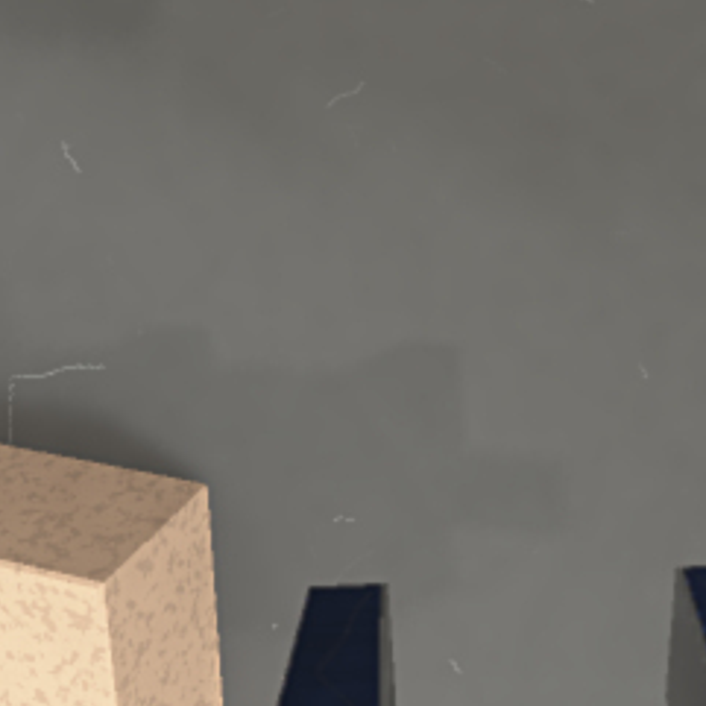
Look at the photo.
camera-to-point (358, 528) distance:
0.219 m.
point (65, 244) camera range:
0.220 m.
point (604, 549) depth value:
0.200 m.
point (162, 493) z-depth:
0.225 m.
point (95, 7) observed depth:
0.199 m.
